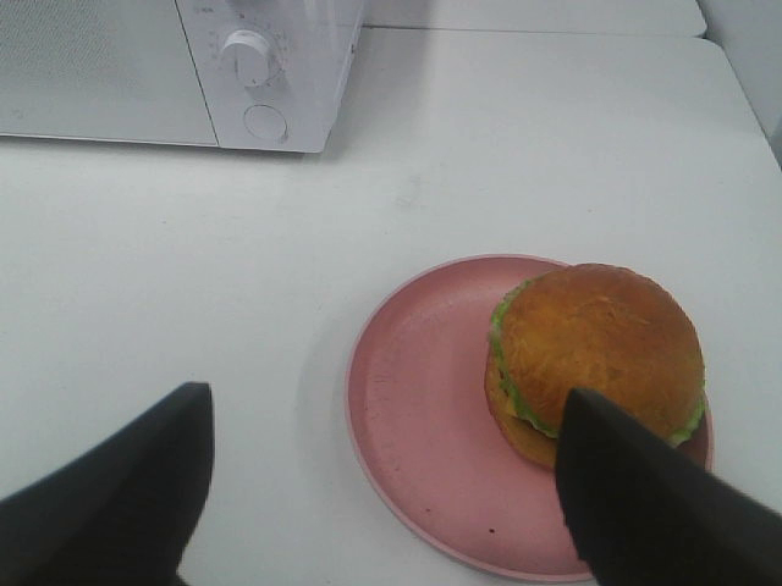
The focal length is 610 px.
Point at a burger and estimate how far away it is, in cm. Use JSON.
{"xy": [596, 342], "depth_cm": 28.0}
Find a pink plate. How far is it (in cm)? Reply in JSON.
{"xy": [422, 416], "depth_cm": 36.7}
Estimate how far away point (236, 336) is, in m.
0.41
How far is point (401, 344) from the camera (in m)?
0.40
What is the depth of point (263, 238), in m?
0.47
